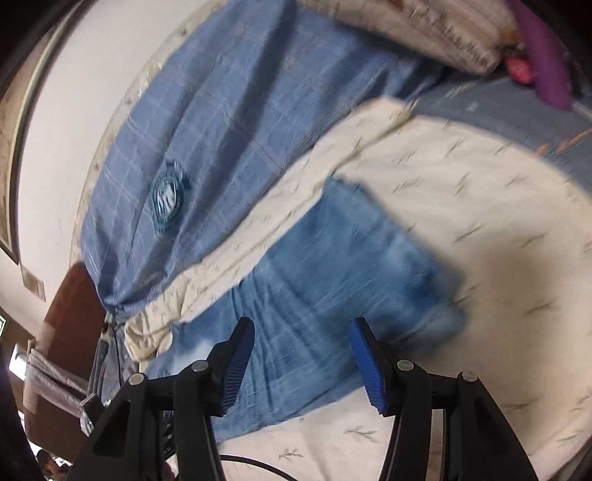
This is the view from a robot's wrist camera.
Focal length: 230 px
Prompt: Which is nearest the camera out of the point at 152,329 and the point at 427,146?
Response: the point at 427,146

Prompt: How far is the point at 425,289 from where the picture was taken in m?
Response: 0.112m

Prompt: Which one's nearer, the point at 312,333 or the point at 240,115?
Response: the point at 312,333

Prompt: Seen from the camera, which is farther off, the point at 254,82 or the point at 328,336?
Response: the point at 254,82

